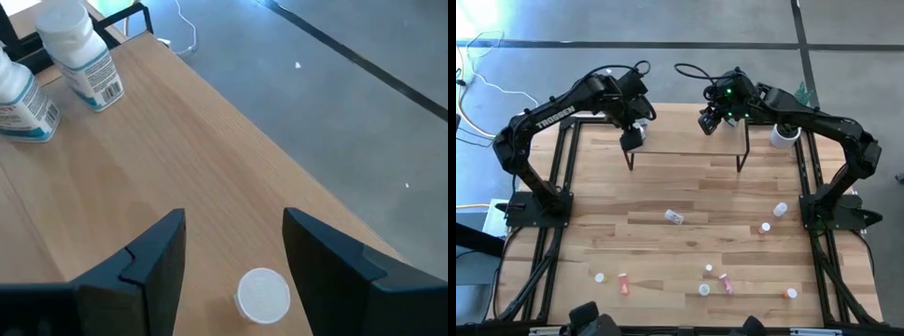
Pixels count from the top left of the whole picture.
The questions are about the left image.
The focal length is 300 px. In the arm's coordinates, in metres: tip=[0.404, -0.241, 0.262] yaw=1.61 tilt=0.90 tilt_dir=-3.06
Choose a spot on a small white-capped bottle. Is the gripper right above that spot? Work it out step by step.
Small white-capped bottle: at (262, 296)
Where the gripper would land: (233, 283)
Gap right in the image ≈ 0.012 m
Gap up in the image ≈ -0.016 m
Image right, in the arm's axes = (cos(yaw), sin(yaw)) = (cos(1.61), sin(1.61)) = (-0.039, 0.999)
Image up, in the arm's axes = (-sin(yaw), cos(yaw)) = (-0.999, -0.039)
Move = gap right · image right + gap up · image up = 0.012 · (-0.039, 0.999) + (-0.016) · (-0.999, -0.039) = (0.016, 0.013) m
New position = tip + move = (0.404, -0.241) + (0.016, 0.013) = (0.420, -0.228) m
Length of the move = √(0.016² + 0.013²) = 0.021 m
Lined up (within 0.02 m)? 0.021 ≥ 0.02, so no
